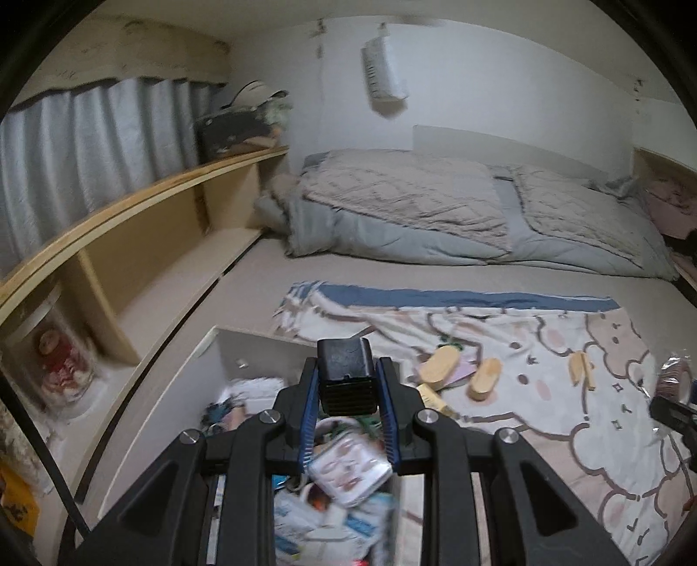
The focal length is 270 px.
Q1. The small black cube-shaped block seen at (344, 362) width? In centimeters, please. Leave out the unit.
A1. 2.2

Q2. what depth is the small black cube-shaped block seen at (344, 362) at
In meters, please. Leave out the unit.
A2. 0.108

